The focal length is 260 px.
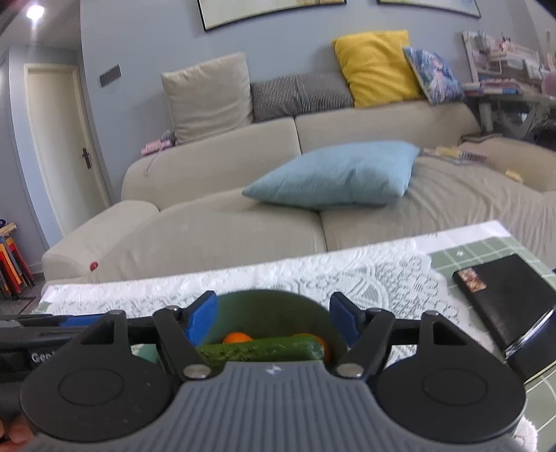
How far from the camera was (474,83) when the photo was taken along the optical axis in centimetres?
90.1

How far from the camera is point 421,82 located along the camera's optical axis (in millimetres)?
970

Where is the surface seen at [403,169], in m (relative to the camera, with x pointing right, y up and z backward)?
(0.311, 0.157, -0.560)

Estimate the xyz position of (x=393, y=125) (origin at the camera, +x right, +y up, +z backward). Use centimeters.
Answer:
(54.9, 50.5, -103.9)

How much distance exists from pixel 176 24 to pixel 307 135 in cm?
103.9

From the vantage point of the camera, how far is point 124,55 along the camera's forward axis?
1.121 metres

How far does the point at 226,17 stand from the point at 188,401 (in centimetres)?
156.3

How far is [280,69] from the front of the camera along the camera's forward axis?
3.786ft

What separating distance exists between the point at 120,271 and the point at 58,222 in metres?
2.067

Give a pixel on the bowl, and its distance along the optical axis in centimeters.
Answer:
[271,306], 27.0 centimeters

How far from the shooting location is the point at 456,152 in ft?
2.563

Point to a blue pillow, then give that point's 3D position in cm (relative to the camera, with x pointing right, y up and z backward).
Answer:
(341, 174), at (15.8, 14.3, -59.5)

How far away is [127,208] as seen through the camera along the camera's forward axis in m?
1.097

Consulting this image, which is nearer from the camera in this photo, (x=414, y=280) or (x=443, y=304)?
(x=443, y=304)

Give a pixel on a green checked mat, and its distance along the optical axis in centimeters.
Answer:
(469, 254), 35.1 centimeters

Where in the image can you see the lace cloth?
[348,275]

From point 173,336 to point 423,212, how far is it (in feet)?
1.958

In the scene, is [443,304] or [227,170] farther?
[227,170]

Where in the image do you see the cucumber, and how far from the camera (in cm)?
(264, 349), 18.9 cm

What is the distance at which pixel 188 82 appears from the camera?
1.097m

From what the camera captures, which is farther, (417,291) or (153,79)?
(153,79)

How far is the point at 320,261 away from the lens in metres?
0.455

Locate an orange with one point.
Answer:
(238, 337)
